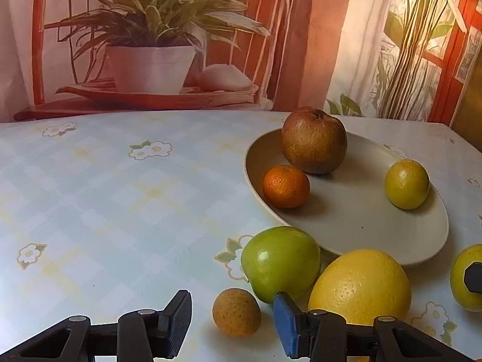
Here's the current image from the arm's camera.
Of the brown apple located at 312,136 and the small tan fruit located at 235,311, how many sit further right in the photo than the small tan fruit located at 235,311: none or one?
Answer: one
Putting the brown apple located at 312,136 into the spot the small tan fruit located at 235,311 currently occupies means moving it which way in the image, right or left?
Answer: left
